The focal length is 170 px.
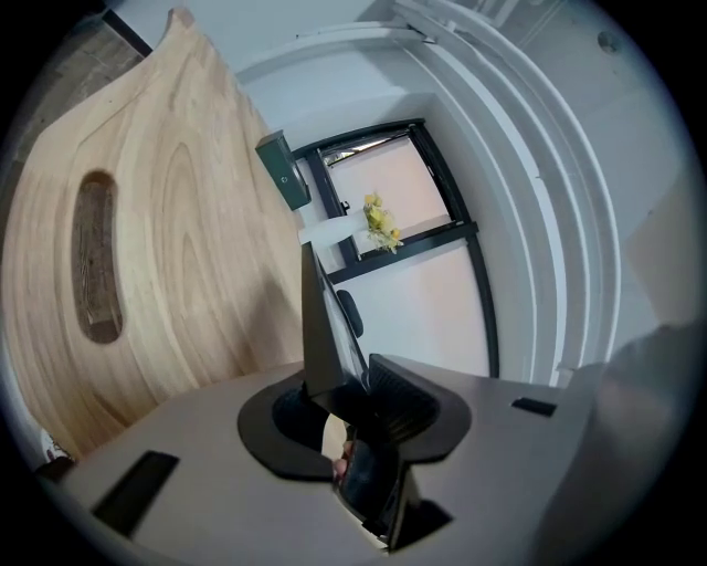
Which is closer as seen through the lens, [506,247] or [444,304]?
[506,247]

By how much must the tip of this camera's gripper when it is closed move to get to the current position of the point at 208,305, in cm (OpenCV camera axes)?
(-14.4, -2.9, 1.9)

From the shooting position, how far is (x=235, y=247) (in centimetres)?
19.9

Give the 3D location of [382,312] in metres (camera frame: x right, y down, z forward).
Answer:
(0.204, 0.212, 1.088)

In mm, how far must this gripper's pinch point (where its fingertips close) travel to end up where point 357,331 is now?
398

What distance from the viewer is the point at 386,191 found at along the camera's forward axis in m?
1.081

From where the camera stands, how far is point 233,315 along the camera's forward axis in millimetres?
158

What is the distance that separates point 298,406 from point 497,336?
1.630 meters

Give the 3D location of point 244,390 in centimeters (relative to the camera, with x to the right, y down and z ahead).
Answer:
(-5.1, 5.2, 6.3)

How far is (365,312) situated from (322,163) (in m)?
1.042

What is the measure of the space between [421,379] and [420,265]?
3.609ft

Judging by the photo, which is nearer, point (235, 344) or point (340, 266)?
point (235, 344)

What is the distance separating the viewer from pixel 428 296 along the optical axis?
3.571 feet

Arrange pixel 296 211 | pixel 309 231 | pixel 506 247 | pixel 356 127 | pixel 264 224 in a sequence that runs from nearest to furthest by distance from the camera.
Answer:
pixel 264 224
pixel 309 231
pixel 296 211
pixel 506 247
pixel 356 127

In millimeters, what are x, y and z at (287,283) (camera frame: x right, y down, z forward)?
(-132, 6, 331)

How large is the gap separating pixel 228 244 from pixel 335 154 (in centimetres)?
120.8

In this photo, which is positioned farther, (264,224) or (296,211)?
(296,211)

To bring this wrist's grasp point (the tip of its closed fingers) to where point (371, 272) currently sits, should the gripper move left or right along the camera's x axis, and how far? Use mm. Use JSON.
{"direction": "right", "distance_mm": 119}

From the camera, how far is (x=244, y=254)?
216 millimetres

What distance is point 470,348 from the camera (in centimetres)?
112.0

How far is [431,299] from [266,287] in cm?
109.2

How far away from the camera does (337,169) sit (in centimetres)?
110.6

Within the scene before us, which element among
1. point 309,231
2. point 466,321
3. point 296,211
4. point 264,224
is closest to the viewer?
point 264,224

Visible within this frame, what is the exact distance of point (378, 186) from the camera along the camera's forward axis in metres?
1.085

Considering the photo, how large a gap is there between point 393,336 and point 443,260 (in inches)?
24.95

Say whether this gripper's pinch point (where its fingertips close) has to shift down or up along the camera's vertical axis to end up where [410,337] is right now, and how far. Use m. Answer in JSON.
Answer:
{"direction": "down", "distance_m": 0.350}

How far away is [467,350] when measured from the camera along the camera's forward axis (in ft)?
3.676
